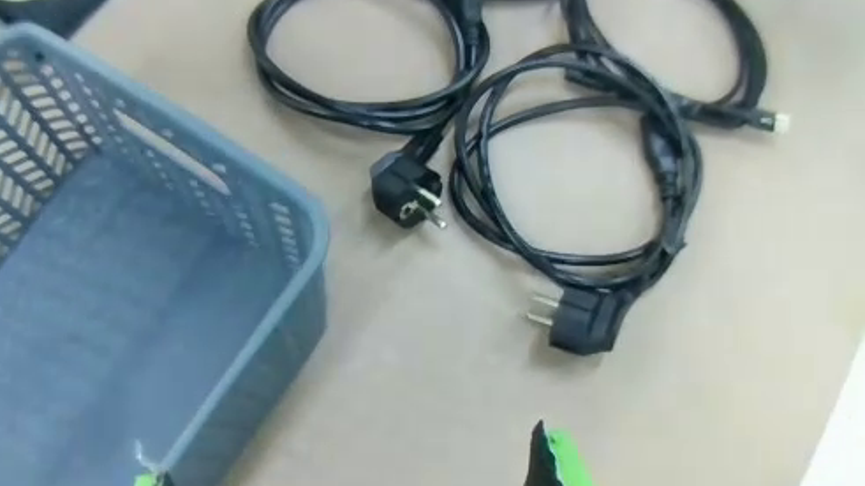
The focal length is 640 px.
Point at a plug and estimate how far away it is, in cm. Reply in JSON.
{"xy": [584, 319], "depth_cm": 32.5}
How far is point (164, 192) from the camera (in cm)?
37.8
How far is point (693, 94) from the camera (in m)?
0.392
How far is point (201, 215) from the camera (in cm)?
37.1
